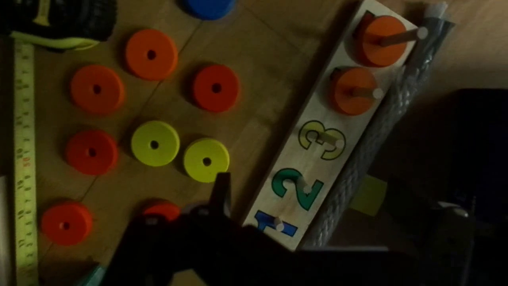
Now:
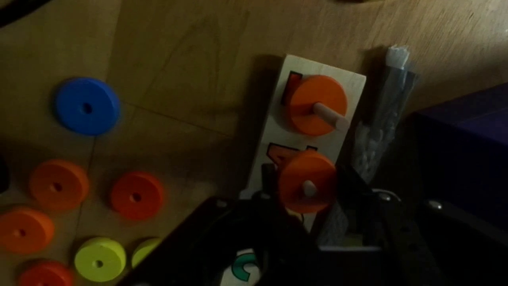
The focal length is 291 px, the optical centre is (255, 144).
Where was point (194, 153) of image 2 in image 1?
[277, 67]
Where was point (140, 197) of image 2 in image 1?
[220, 88]
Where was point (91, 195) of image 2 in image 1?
[172, 76]
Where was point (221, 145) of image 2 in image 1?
[302, 67]
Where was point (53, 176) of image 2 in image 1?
[152, 42]
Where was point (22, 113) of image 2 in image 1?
out of view
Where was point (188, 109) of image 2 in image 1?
[287, 25]
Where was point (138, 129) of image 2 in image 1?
[239, 28]
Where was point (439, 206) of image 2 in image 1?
on the gripper
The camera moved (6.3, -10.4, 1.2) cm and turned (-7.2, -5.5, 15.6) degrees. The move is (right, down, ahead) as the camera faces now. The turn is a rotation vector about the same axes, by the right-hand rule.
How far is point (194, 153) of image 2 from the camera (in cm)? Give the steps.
In image 1: (277, 67)
Lens distortion: small
Corrected for the turn = (277, 67) rotated by (7.2, 5.5, -15.6) degrees = (279, 19)
Shift in y = 19 − 153 = -134 px
Pixels from centre = 19 − 144 = -125 px
Depth = (focal length × move down − pixels from centre × move ahead) / shift = (291 × (-10.4) − (-125) × 1.2) / (-134) = (-3026.4 − (-150)) / (-134) = -2876.4 / (-134) = 21.5 cm
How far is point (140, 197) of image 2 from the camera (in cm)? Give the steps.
In image 1: (220, 88)
Lens distortion: small
Corrected for the turn = (220, 88) rotated by (7.2, 5.5, -15.6) degrees = (228, 58)
Shift in y = 58 − 197 = -139 px
Pixels from centre = 58 − 144 = -86 px
Depth = (focal length × move down − pixels from centre × move ahead) / shift = (291 × (-10.4) − (-86) × 1.2) / (-139) = (-3026.4 − (-103.2)) / (-139) = -2923.2 / (-139) = 21.0 cm
